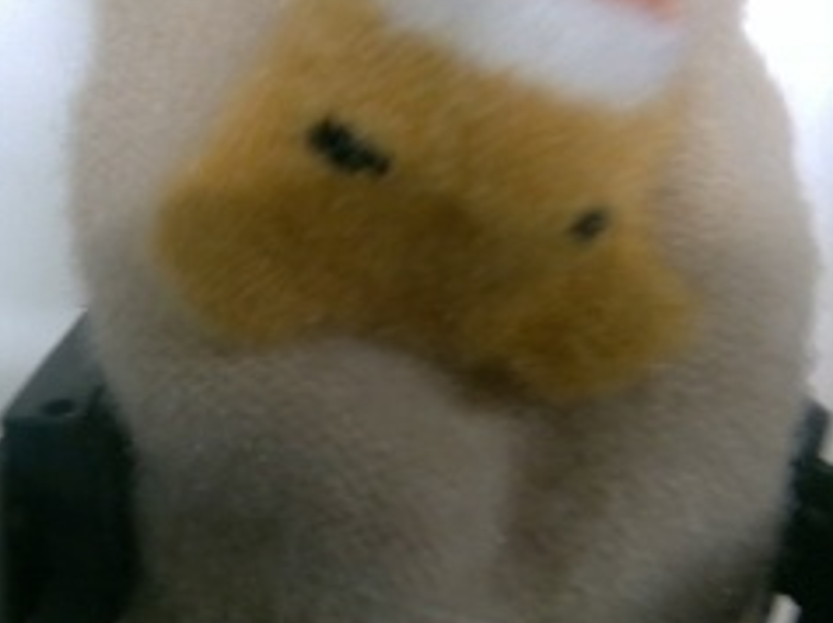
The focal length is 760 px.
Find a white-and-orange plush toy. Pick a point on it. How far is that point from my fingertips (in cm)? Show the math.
Where the fingertips would meet: at (394, 397), depth: about 11.2 cm
White-and-orange plush toy: at (460, 369), depth: about 7.3 cm
Forward = object depth - fingertip depth = 7.3 - 11.2 = -3.9 cm
Right of the fingertips: about 0.3 cm
Down from the fingertips: about -0.5 cm
Straight-line distance = sqrt(forward^2 + right^2 + down^2) = sqrt((-3.9)^2 + 0.3^2 + (-0.5)^2) = 3.9 cm
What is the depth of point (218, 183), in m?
0.069
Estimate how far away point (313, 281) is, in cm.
7.0
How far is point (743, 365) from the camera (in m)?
0.071
